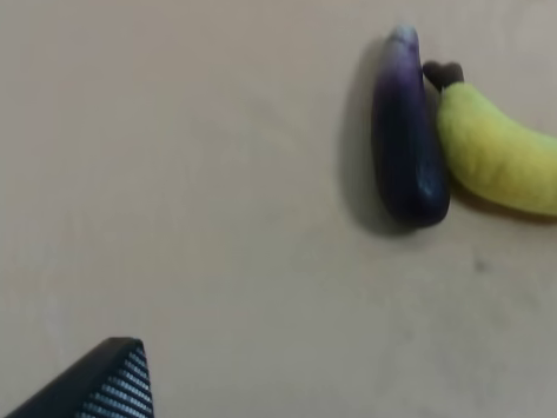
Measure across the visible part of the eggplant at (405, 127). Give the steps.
Actual size ≈ 3.9 cm
Edges: (371, 135), (433, 122)
Size in the image = √((433 - 371)² + (135 - 122)²) = 63 px
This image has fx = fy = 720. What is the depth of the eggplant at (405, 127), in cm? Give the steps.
Distance from the camera = focal length × actual size / size in the image = 720 × 3.9 / 63 = 44.6 cm
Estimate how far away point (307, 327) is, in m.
0.41
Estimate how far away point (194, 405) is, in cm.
38.0
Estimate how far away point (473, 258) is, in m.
0.44
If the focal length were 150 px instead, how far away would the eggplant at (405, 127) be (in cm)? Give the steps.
Distance from the camera = focal length × actual size / size in the image = 150 × 3.9 / 63 = 9.3 cm
